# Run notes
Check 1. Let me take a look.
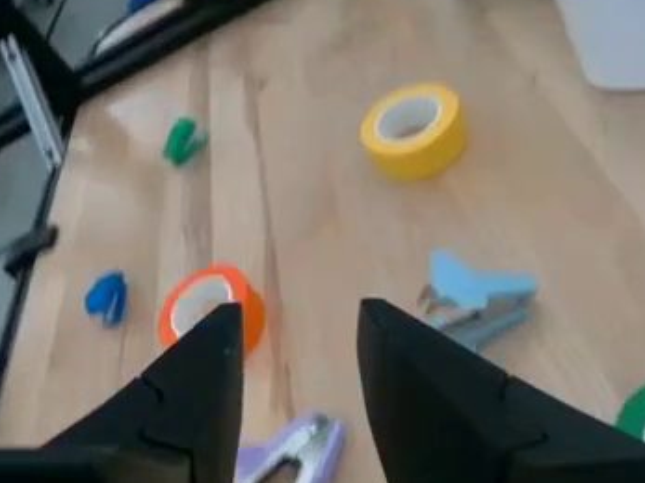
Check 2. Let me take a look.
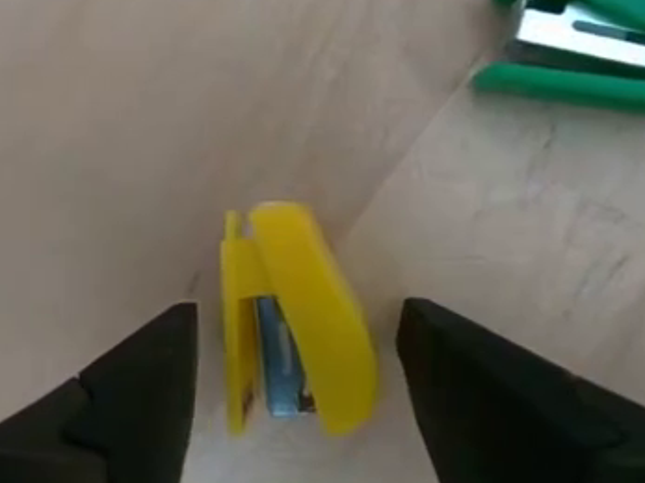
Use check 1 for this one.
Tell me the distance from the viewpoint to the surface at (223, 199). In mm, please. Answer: approx. 453 millimeters
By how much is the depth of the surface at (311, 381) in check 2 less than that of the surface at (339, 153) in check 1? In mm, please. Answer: 330 millimeters
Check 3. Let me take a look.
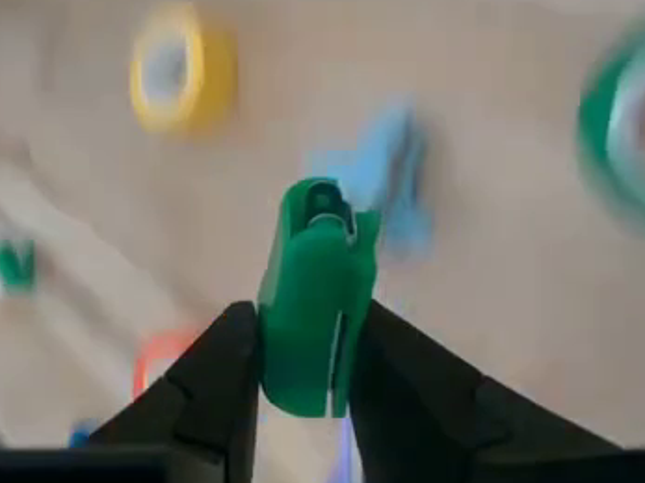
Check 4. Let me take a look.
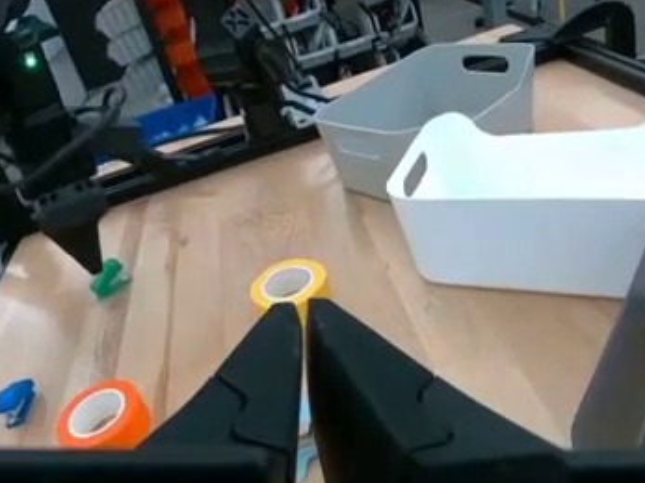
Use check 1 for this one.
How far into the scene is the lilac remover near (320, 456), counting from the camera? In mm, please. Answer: approx. 278 millimeters
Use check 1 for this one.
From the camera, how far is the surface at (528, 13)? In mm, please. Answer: approx. 435 millimeters
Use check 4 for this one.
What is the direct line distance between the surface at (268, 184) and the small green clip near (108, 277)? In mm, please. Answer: approx. 217 millimeters
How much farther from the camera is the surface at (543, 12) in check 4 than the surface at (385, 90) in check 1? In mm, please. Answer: 3041 millimeters
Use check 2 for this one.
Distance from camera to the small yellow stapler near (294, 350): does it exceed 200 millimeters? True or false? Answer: false
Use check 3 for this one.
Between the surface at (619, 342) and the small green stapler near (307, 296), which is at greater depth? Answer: the surface at (619, 342)
